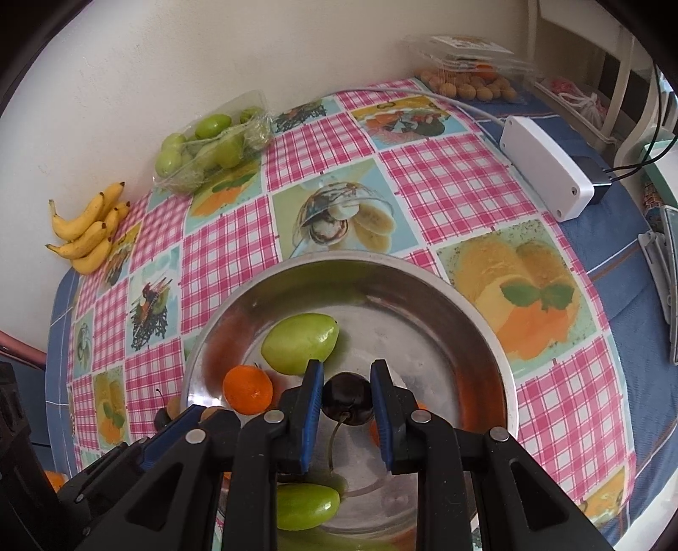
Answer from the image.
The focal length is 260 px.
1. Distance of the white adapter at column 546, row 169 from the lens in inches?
6.5in.
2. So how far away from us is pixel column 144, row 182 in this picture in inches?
14.0in.
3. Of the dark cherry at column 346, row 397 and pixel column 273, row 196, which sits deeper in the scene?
Pixel column 273, row 196.
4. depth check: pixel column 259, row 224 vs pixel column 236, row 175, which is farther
Pixel column 236, row 175.
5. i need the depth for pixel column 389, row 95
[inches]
11.6in.
